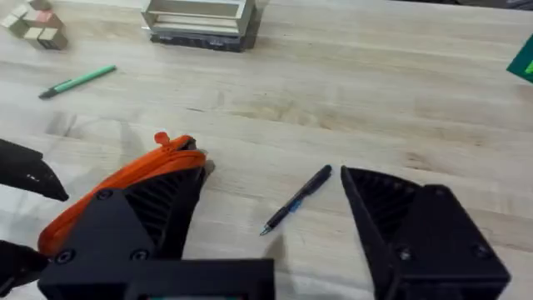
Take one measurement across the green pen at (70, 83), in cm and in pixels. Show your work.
True span: about 14.7 cm
Endpoints: (39, 97), (115, 65)
Apparent span = sqrt((115 - 39)^2 + (97 - 65)^2) = 82 px
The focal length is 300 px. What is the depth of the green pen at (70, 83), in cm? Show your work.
Depth = focal length * true span / apparent span = 300 * 14.7 / 82 = 53.8 cm
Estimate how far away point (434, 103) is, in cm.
50.3
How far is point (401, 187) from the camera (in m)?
0.145
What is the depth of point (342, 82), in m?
0.534
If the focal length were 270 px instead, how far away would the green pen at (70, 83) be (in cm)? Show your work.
Depth = focal length * true span / apparent span = 270 * 14.7 / 82 = 48.4 cm
